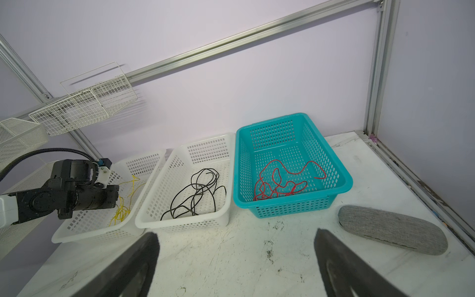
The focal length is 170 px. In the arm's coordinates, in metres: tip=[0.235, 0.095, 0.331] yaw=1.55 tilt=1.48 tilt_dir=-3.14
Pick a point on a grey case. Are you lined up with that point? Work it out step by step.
Grey case: pixel (390, 231)
Where the gripper would land, going straight down: below the image
Offset right in the image ≈ 0.226 m
Offset up in the image ≈ 0.131 m
Image right, in the arm's axes = (cos(yaw), sin(yaw)) = (cos(1.55), sin(1.55)) = (0.021, 1.000)
Image up, in the arm's axes = (-sin(yaw), cos(yaw)) = (-1.000, 0.021)
Move = offset right × image right + offset up × image up = 0.226 × (0.021, 1.000) + 0.131 × (-1.000, 0.021) = (-0.126, 0.229) m
Goal = tip + move = (0.235, 0.095) + (-0.126, 0.229) = (0.109, 0.324) m
Distance to move = √((-0.126)² + 0.229²) = 0.261 m
Lined up (within 0.02 m)? 0.261 ≥ 0.02, so no
